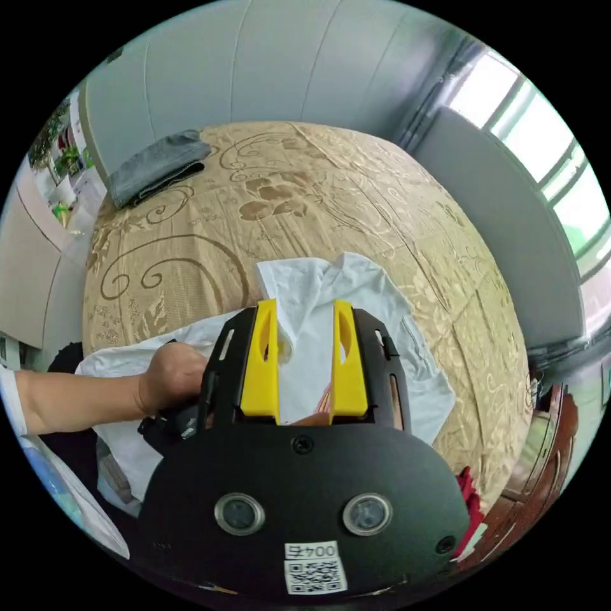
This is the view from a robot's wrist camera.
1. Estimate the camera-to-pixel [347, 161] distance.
591 millimetres
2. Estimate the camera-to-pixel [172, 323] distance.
278 millimetres
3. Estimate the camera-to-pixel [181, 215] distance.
349 millimetres
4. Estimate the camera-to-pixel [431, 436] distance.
310 millimetres
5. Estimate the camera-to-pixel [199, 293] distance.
308 millimetres
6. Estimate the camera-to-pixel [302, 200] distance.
447 millimetres
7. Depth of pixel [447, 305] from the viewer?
474 millimetres
